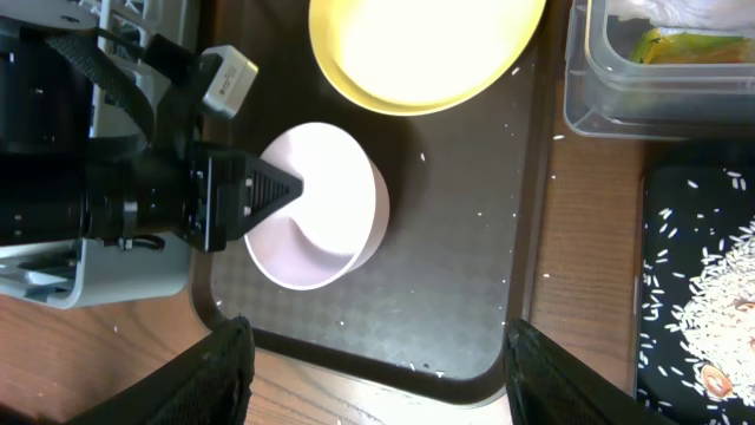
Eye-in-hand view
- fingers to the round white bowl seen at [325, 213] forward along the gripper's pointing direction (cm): 22.5
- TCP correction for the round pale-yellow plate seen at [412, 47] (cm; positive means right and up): [2.9, 6.3]
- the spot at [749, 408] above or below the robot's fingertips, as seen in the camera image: below
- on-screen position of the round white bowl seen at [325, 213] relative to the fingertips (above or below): above
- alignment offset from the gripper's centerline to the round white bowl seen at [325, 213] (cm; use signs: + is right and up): [-4.3, -6.6]
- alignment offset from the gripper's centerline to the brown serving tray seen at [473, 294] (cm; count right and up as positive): [7.4, -10.5]
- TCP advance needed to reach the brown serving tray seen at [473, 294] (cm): 16.4
